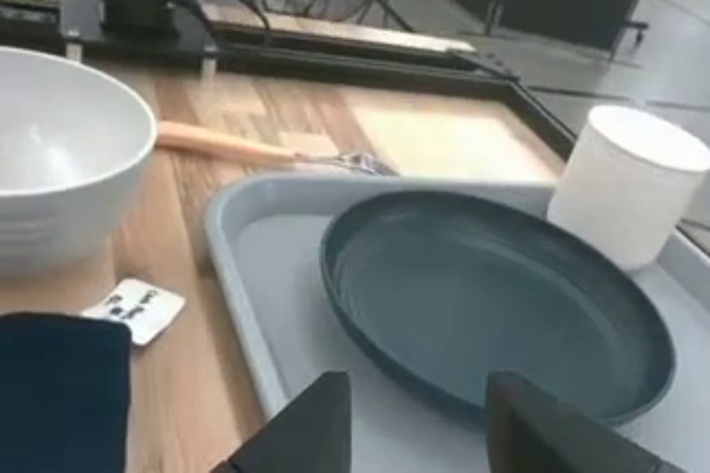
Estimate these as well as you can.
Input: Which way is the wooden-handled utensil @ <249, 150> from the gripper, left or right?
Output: left
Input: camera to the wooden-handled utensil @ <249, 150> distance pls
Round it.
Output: 50 centimetres
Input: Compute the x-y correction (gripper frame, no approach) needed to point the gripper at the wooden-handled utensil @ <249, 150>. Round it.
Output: left by 8 centimetres / down by 4 centimetres
